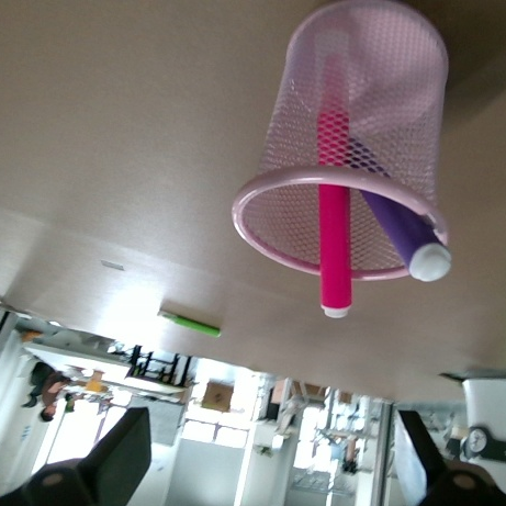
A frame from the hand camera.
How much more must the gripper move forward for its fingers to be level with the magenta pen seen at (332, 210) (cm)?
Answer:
3 cm.
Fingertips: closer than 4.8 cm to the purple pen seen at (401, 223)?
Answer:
No.
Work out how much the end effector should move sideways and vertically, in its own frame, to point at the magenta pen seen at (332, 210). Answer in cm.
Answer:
Right 2 cm and up 8 cm.
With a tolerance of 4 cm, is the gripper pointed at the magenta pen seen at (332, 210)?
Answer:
No.
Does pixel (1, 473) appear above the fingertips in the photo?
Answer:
No.
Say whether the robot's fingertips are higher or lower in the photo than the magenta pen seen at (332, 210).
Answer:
Lower.
